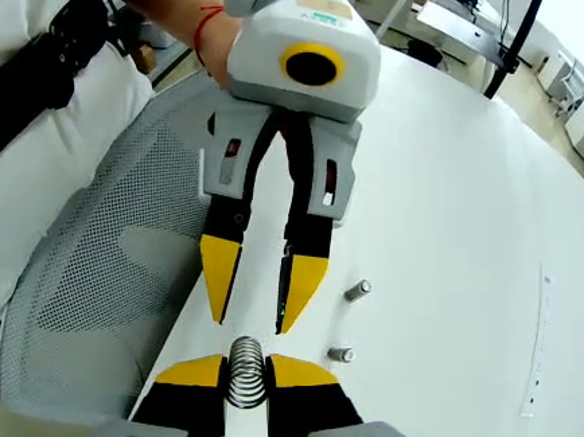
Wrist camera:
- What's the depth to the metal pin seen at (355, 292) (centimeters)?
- 30.3 cm
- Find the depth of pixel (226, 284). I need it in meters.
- 0.144 m
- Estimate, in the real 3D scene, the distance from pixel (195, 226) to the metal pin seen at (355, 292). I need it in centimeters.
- 21.1 cm
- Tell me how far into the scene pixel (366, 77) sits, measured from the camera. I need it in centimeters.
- 11.8 cm
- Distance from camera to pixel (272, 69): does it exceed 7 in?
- no
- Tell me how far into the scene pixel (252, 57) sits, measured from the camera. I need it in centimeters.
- 11.6 cm
